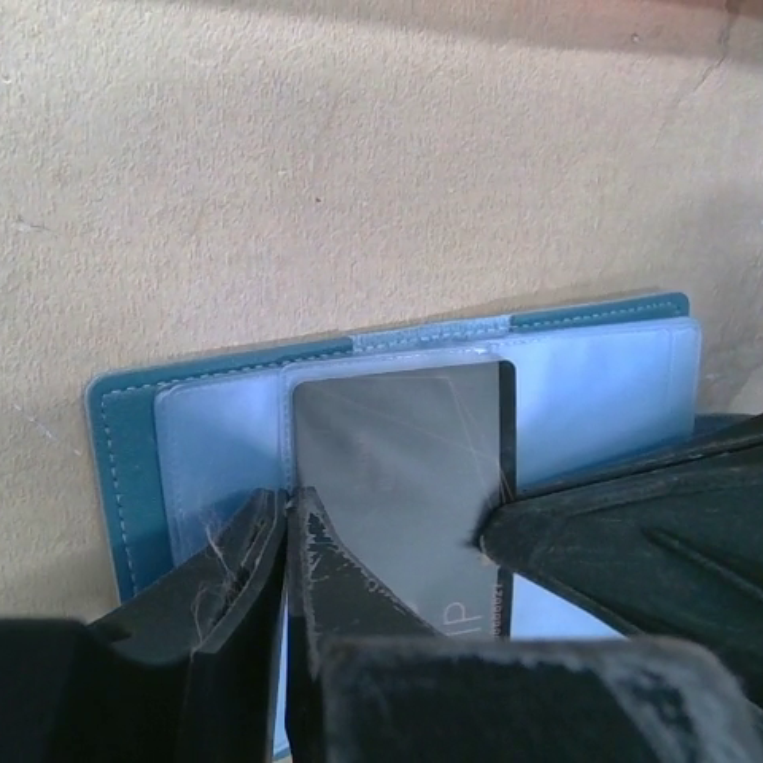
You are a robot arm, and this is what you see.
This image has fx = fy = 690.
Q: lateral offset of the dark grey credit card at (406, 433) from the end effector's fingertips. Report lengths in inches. 1.1 in to the right
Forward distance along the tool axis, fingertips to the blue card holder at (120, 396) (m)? around 0.009 m
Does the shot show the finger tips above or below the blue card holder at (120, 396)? below
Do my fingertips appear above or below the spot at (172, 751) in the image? above
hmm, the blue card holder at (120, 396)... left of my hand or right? left
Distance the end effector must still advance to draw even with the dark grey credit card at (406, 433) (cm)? around 1.8 cm
